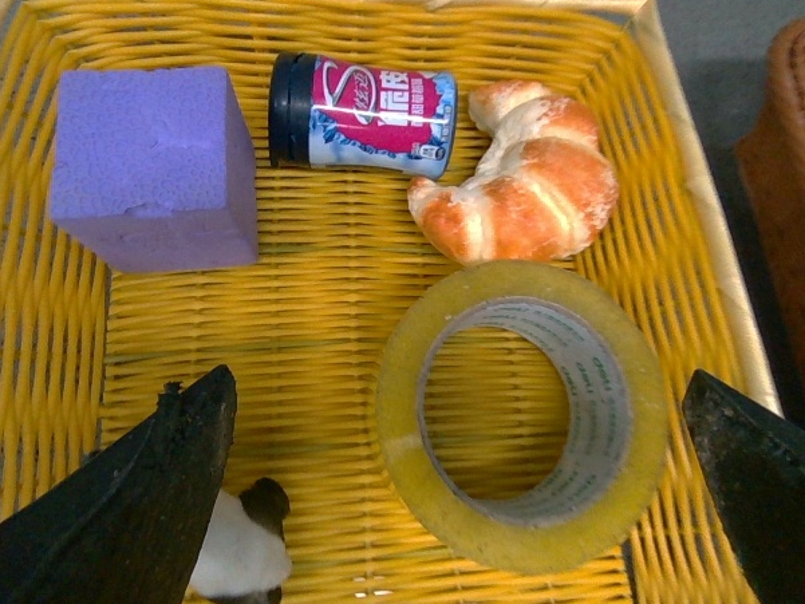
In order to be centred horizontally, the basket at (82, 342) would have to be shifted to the right.
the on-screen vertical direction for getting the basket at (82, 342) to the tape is down
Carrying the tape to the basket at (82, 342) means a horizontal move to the left in the frame.
